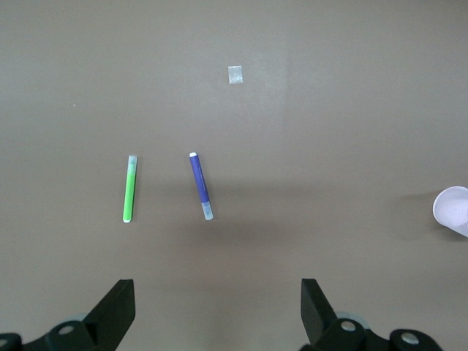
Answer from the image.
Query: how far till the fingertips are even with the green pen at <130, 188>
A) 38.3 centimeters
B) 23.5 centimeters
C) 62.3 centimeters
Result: A
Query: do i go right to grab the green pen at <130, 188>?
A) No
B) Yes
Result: A
